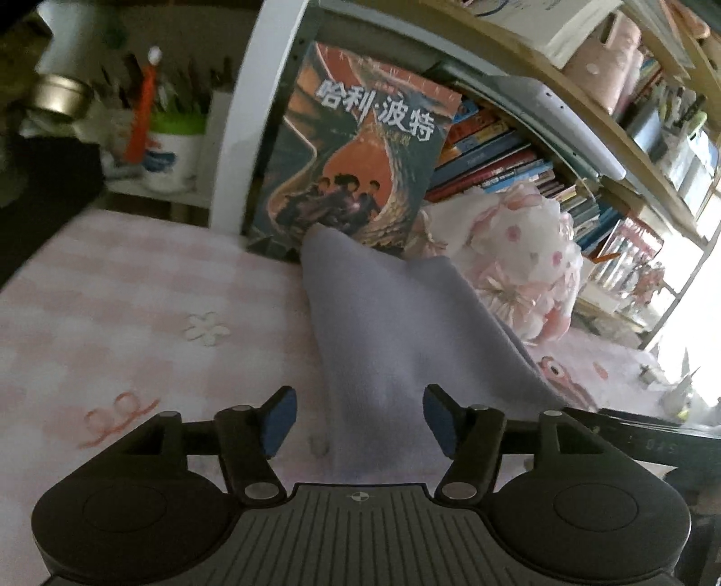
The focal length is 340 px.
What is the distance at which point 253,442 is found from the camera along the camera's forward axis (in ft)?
0.253

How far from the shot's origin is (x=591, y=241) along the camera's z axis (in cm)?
51.0

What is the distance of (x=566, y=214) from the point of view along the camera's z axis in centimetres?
34.4

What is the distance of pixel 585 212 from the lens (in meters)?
0.480

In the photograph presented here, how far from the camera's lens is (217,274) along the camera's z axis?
0.959 ft

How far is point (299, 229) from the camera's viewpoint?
0.329 metres

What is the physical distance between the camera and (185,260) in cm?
28.9

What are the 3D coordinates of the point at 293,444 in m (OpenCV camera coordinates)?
(-0.042, 0.083, 0.194)

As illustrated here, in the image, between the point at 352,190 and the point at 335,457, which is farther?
the point at 352,190

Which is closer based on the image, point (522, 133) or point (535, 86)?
point (535, 86)

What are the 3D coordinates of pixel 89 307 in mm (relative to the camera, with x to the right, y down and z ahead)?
(-215, -3, 202)

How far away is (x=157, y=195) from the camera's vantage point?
36.2cm

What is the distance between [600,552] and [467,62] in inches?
19.91

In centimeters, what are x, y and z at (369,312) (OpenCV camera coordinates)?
(0.6, 0.1, 23.3)

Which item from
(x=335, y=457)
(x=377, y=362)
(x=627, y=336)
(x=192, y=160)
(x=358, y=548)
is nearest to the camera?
(x=358, y=548)

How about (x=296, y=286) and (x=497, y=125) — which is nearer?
(x=296, y=286)

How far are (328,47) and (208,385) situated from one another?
1.044 ft

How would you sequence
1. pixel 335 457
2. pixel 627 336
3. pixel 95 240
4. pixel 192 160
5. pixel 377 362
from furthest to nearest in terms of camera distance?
pixel 627 336 → pixel 192 160 → pixel 95 240 → pixel 377 362 → pixel 335 457

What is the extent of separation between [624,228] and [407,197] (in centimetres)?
51.4

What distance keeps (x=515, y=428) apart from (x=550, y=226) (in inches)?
12.39

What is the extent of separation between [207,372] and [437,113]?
0.306 m

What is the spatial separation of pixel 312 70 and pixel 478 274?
28.3cm

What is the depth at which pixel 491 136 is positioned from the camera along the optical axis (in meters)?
0.395
